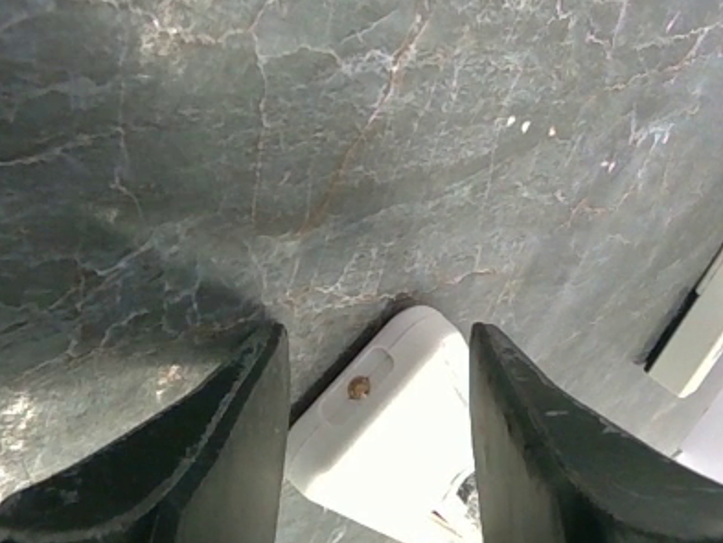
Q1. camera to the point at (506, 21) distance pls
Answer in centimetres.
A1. about 14.3cm

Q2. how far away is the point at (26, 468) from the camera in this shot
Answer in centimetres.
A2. about 12.5cm

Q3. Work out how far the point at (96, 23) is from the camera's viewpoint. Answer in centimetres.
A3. about 8.8cm

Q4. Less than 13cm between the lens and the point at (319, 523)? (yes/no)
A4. no

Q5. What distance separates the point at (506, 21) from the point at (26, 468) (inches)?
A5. about 4.4in

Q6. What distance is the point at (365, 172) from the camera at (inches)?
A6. about 5.5in

